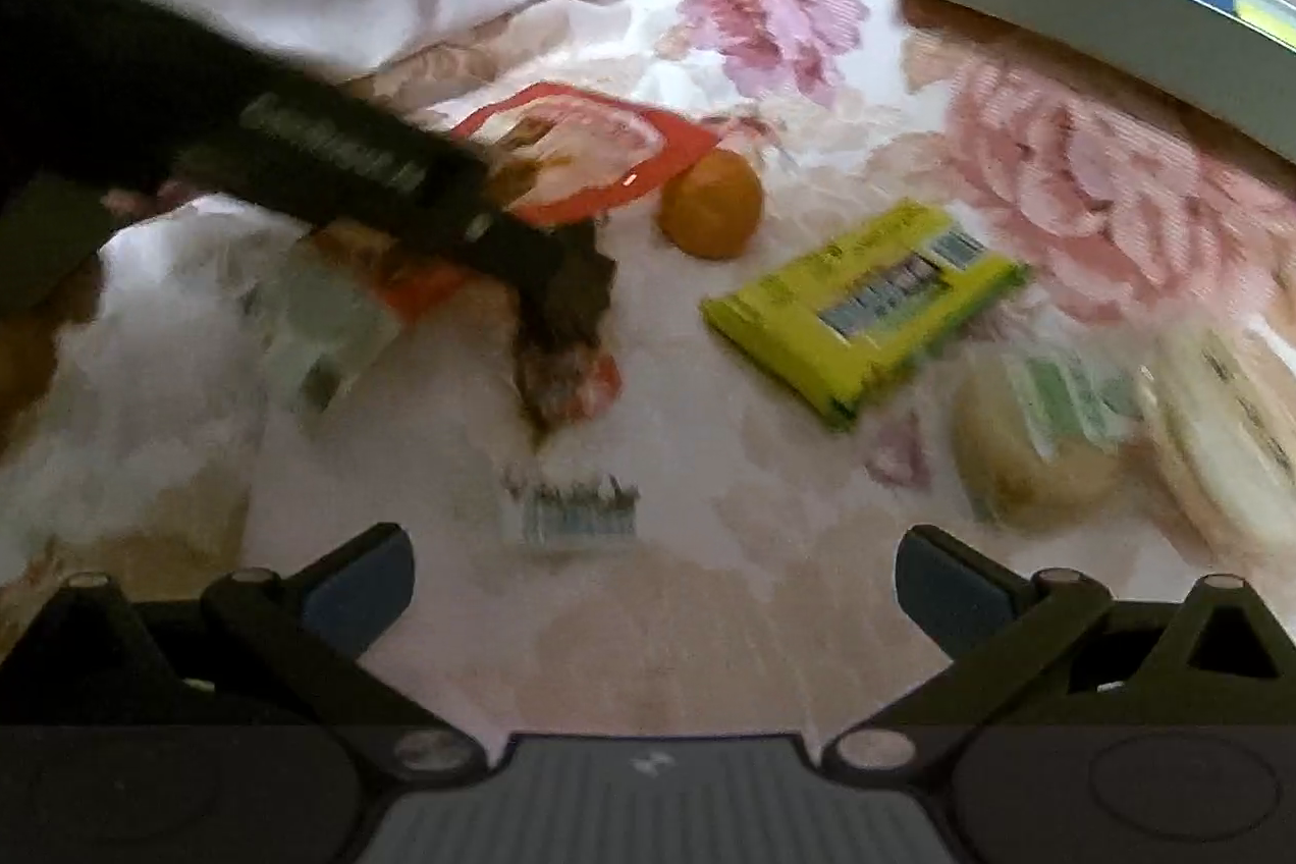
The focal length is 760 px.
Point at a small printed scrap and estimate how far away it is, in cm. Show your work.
Position in the image: (575, 517)
Endpoints: (501, 513), (635, 513)
Span in the image = 635 − 501 = 134 px
Real span ≈ 3.2 cm
Depth = focal length × real span ÷ span in the image = 760 × 3.2 ÷ 134 = 18.1 cm
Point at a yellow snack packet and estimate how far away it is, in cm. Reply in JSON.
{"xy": [841, 324], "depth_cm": 20.8}
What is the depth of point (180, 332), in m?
0.207
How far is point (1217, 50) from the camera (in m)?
0.178
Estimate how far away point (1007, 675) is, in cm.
6.6
